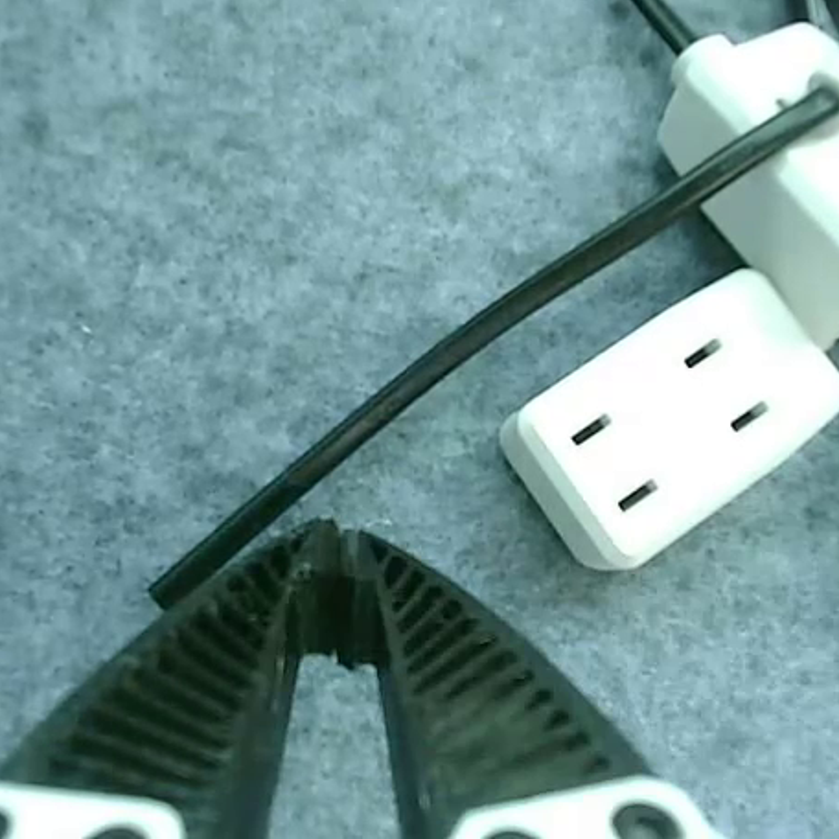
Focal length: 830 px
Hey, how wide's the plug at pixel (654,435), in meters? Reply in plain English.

Measured across, the plug at pixel (654,435) comes to 0.028 m.

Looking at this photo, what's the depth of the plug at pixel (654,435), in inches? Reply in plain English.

The estimated depth of the plug at pixel (654,435) from the camera is 4.7 in.

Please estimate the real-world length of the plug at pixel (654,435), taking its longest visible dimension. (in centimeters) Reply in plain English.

Measured end to end, the plug at pixel (654,435) is approximately 4.8 cm.

